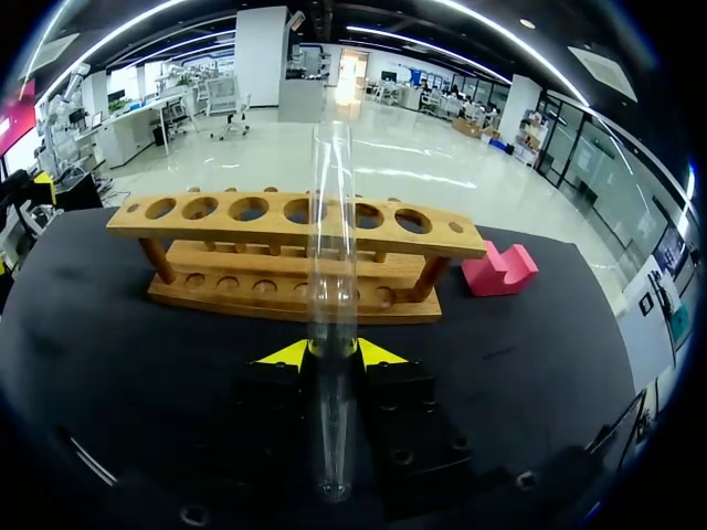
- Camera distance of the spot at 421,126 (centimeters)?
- Approx. 411.3 cm
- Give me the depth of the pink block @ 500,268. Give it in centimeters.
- Approx. 17.6 cm
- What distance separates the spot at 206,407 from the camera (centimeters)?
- Approx. 10.6 cm
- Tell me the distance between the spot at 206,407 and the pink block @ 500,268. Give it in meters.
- Approx. 0.256 m
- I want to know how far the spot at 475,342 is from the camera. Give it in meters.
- Approx. 0.164 m
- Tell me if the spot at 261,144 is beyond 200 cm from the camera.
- Yep
